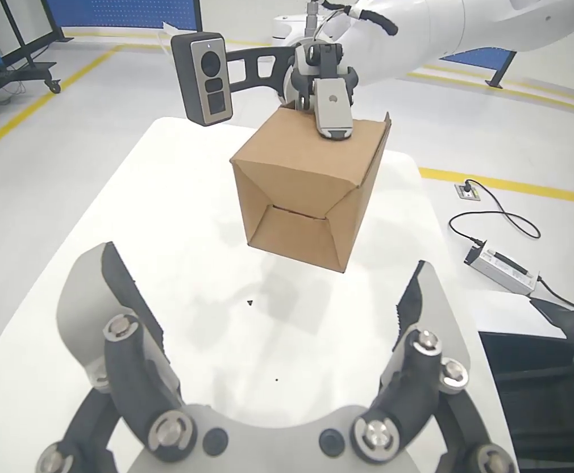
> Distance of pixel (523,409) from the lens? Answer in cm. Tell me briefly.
The distance between the lens and pixel (523,409) is 57.3 centimetres.
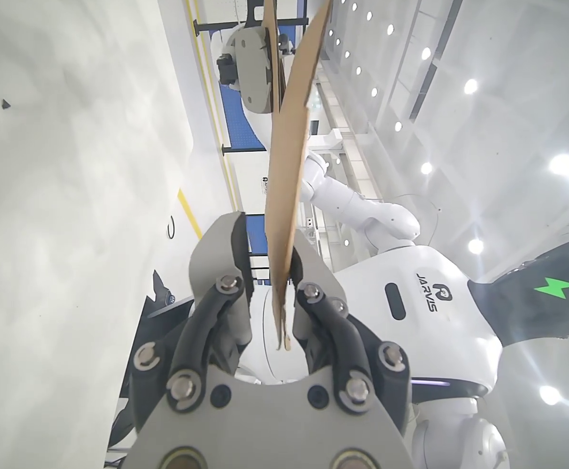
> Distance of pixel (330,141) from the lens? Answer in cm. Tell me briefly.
The distance between the lens and pixel (330,141) is 652.0 centimetres.
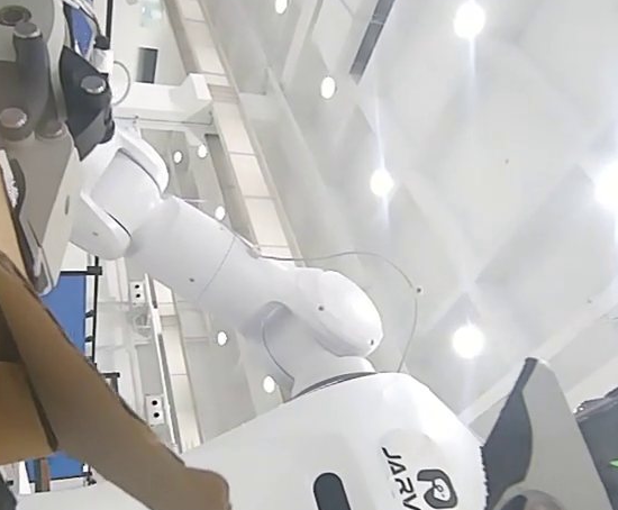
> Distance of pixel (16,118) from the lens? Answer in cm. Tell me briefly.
The distance between the lens and pixel (16,118) is 15.0 centimetres.
